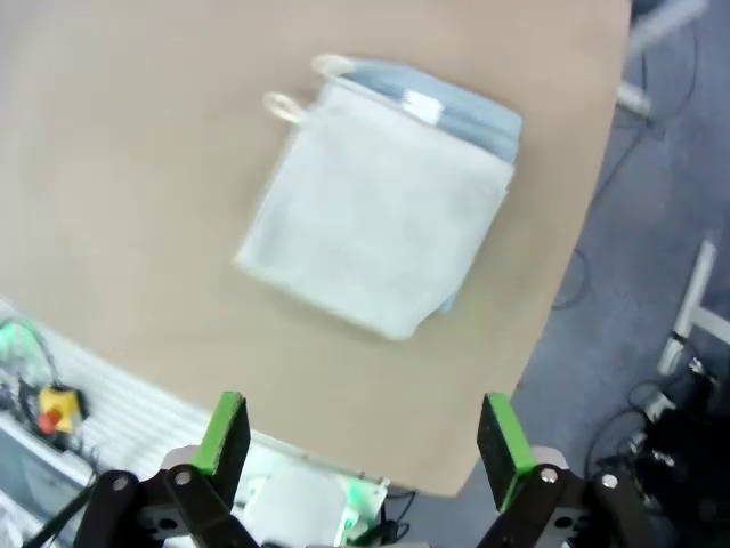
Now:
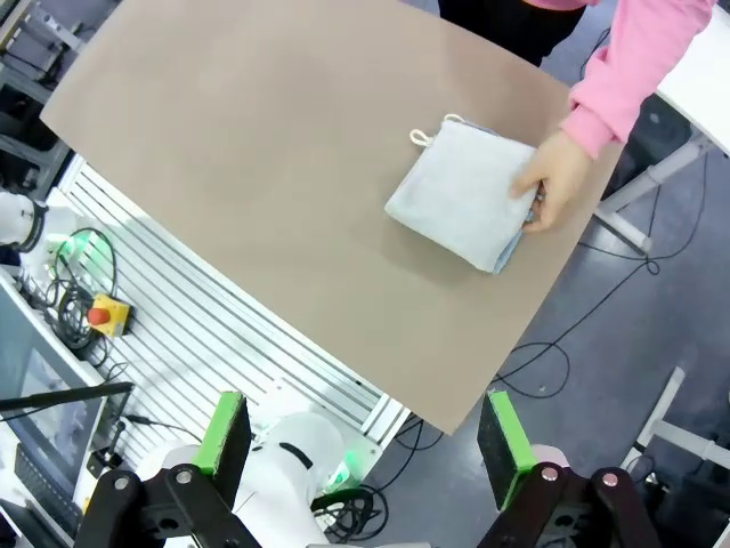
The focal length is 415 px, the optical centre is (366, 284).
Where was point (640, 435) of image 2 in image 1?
[676, 325]
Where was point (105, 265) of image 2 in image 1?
[38, 353]
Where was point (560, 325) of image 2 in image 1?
hidden
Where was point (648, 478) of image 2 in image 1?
[693, 367]
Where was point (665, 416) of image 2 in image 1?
[702, 299]
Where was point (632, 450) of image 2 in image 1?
[672, 342]
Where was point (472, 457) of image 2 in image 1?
hidden
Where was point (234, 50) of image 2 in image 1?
[40, 75]
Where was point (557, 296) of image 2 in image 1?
hidden
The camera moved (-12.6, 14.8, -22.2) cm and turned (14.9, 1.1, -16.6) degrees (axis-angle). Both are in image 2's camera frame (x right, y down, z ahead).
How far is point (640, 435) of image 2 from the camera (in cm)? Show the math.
In image 1: (676, 325)
Lens distortion: too large to triangulate
Depth by eye ≈ 130.9 cm
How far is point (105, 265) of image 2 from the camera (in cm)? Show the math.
In image 1: (38, 353)
Lens distortion: too large to triangulate
Depth by eye ≈ 83.7 cm
